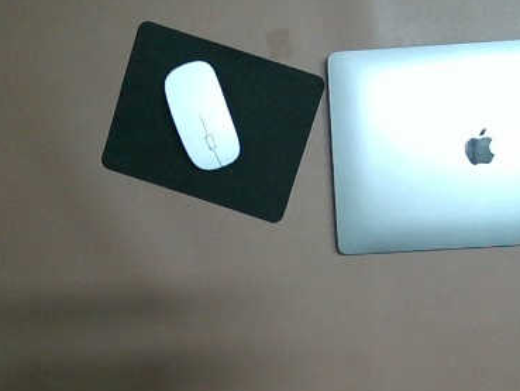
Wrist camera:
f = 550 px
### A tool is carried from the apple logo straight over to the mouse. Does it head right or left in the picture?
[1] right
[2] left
2

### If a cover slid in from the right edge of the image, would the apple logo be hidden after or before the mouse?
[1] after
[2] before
2

